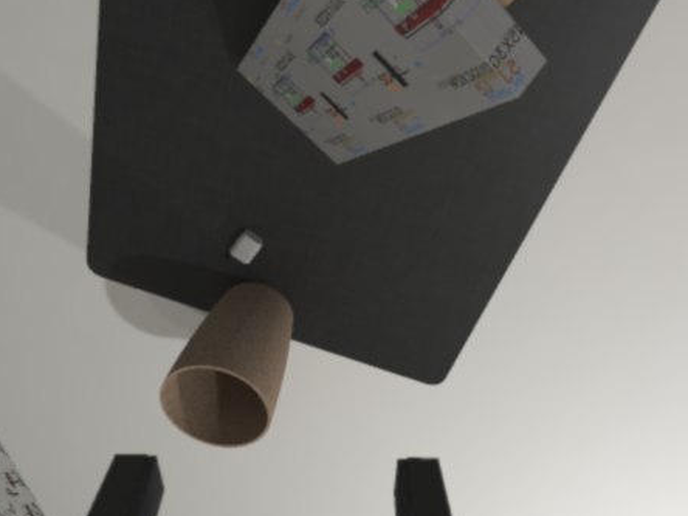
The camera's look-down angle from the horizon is 57 deg.
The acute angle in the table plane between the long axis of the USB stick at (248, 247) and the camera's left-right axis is 54 deg.
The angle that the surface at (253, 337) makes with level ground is 87 deg.
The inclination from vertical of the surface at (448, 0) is 50 deg.
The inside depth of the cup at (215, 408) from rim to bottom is 11.2 centimeters.
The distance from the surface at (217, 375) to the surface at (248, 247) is 11.0 centimeters.
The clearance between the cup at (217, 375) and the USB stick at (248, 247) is 1.5 centimeters.
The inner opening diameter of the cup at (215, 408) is 7.6 centimeters.
